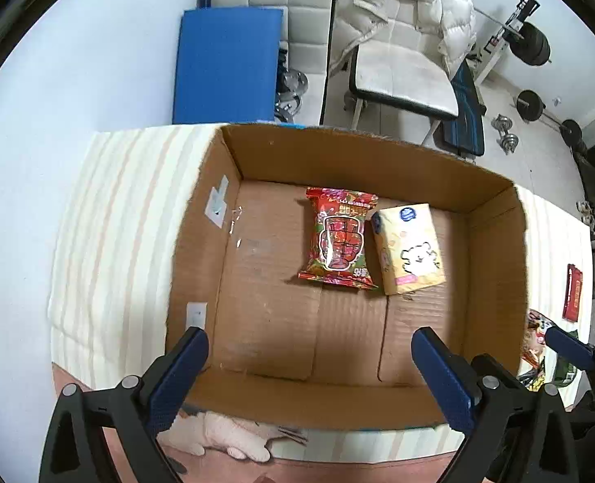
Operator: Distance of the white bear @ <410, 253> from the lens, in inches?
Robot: 9.1 inches
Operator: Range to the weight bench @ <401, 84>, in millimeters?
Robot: 705 millimeters
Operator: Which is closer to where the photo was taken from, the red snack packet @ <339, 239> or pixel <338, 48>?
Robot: The red snack packet @ <339, 239>
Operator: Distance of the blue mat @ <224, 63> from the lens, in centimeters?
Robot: 52.2 centimeters
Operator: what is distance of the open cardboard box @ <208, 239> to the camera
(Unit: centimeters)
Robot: 23.1 centimeters
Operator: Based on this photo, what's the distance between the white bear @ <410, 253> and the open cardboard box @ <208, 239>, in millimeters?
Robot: 200 millimeters
